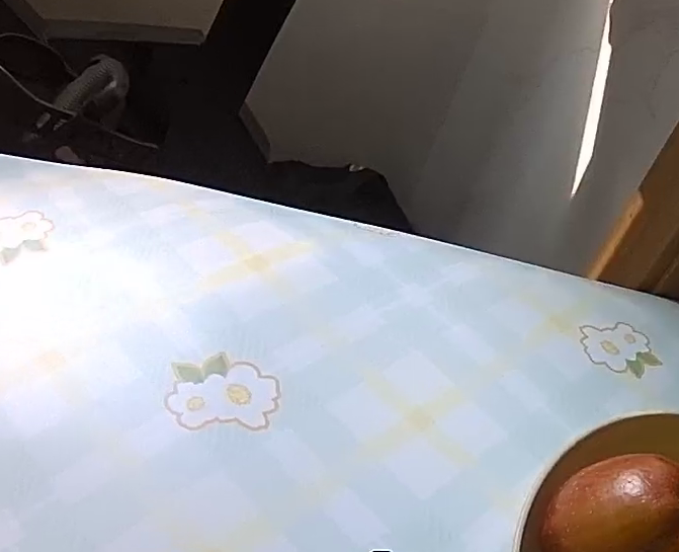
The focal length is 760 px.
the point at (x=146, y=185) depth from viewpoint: 38 cm
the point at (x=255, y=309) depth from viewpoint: 33 cm
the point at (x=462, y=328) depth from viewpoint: 35 cm
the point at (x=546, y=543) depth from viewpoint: 24 cm
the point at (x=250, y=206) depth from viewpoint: 39 cm
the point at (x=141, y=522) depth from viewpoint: 25 cm
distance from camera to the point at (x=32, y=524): 24 cm
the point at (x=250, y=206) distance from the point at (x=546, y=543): 23 cm
